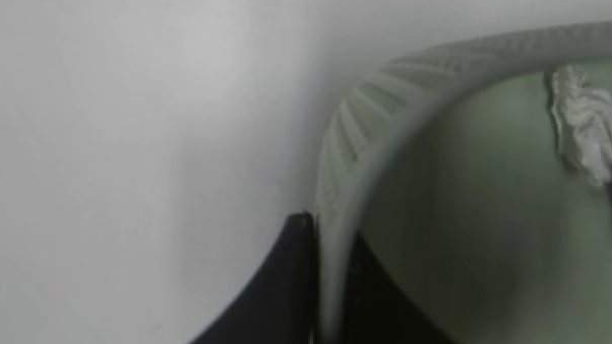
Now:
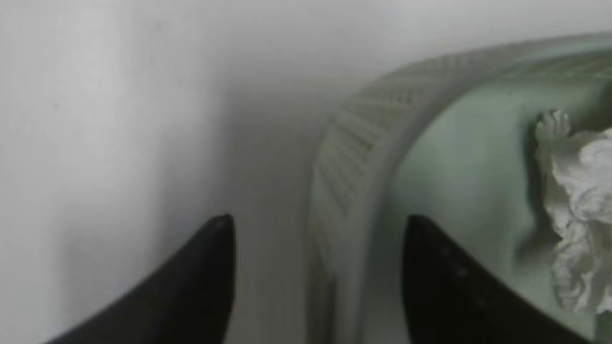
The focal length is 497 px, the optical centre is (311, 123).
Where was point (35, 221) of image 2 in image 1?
[244, 92]
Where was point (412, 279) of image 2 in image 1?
on the gripper
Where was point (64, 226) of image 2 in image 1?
[264, 98]
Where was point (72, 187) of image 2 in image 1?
[272, 68]
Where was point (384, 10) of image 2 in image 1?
out of view
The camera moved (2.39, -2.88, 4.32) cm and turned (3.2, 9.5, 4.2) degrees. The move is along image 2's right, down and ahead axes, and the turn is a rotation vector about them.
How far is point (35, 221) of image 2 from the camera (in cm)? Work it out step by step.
In image 1: (244, 92)
Lens distortion: small
Corrected for the turn = (244, 92) rotated by (-3.2, -9.5, -4.2) degrees = (156, 127)
Shift in x = 156 - 35 = 121 px
Pixels from centre = 156 - 311 = -155 px
Depth = (focal length * move right - pixels from centre * move ahead) / shift = (497 * 2.39 - (-155) * 4.32) / 121 = (1187.83 - (-669.6)) / 121 = 1857.43 / 121 = 15.4 cm
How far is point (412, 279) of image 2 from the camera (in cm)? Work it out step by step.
In image 1: it moves with the camera, so can't triangulate
Estimated depth: about 11.2 cm
